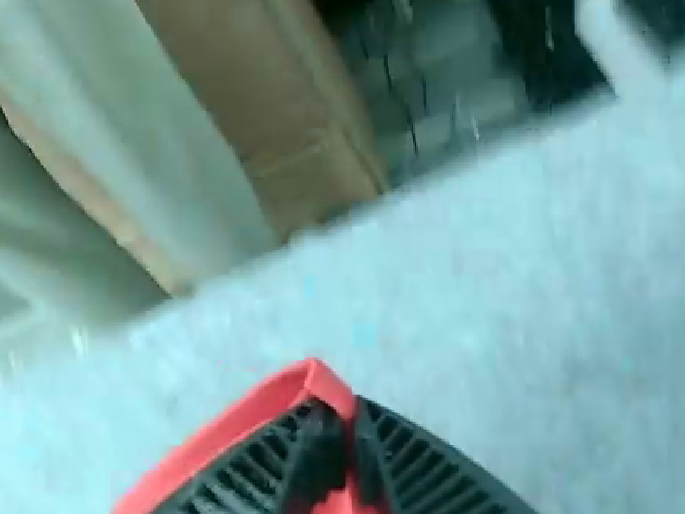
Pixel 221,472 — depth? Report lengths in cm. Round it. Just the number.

11

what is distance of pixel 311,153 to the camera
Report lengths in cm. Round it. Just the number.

107

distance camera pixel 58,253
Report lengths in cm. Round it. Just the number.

85

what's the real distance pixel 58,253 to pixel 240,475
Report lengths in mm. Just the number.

815

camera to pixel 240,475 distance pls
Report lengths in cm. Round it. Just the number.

11

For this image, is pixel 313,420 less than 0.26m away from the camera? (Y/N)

Y

